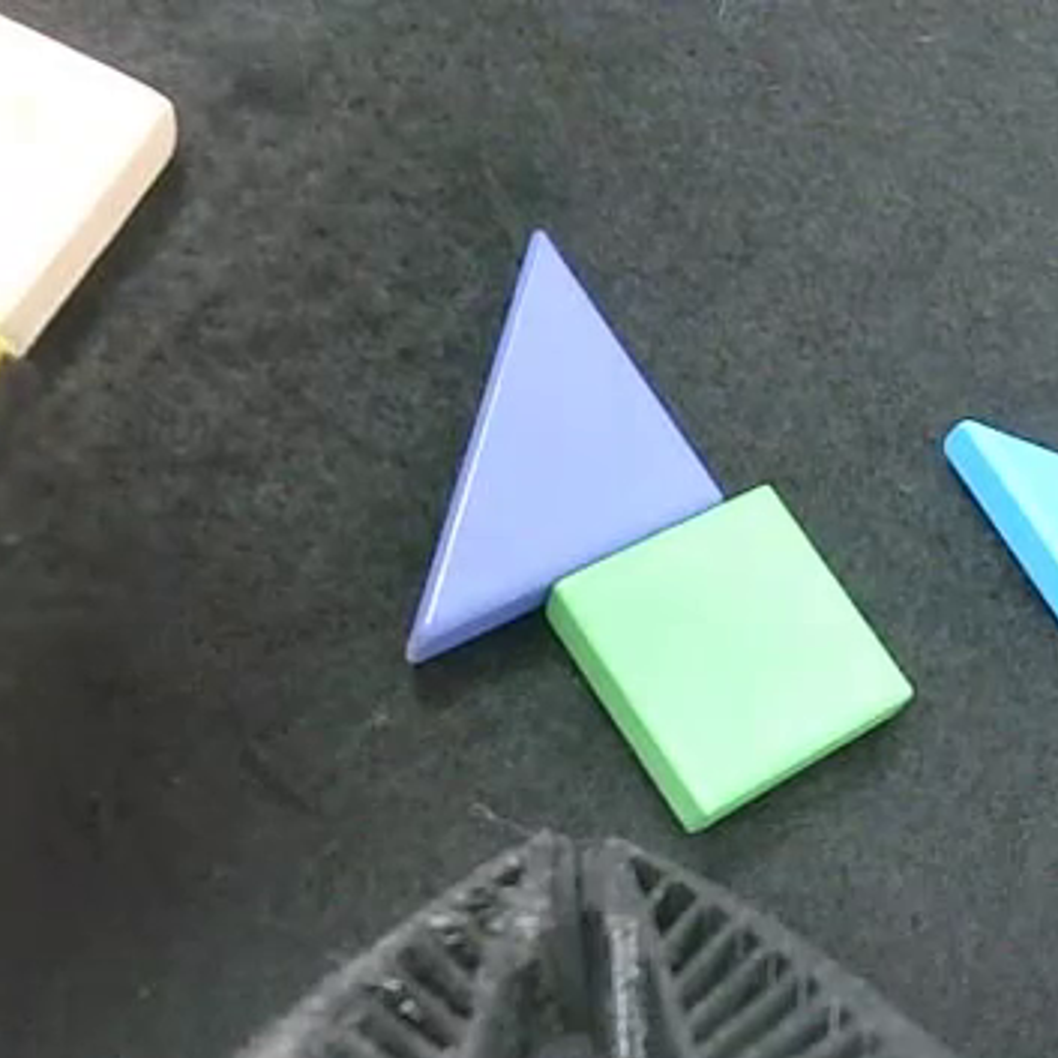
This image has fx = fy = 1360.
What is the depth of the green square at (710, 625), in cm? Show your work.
Physical span ≈ 3.5 cm
Edge pixels: (654, 538), (803, 766)
Apparent span = √((803 − 654)² + (766 − 538)²) = 272 px
Depth = focal length × physical span ÷ apparent span = 1360 × 3.5 ÷ 272 = 17.5 cm
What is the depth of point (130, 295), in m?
0.178
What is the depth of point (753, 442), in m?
0.196
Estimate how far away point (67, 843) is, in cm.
15.2
